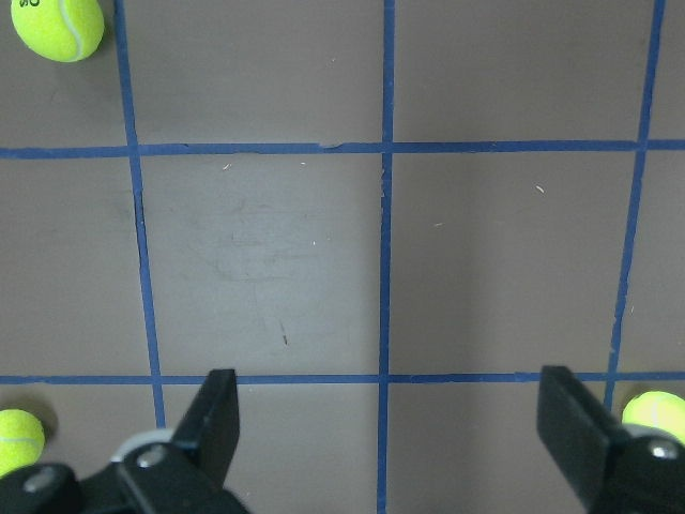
Query: what depth is the surface at (617, 161) at
Round it.
Result: 47cm.
Query: The surface at (303, 346) is how far from the camera? Round it.
Result: 52cm.
Query: How far back from the lens is the surface at (42, 282)? Round it.
Result: 50cm.
Query: How far is the surface at (86, 304) from me, looking through this camera? Round it.
Result: 50cm.
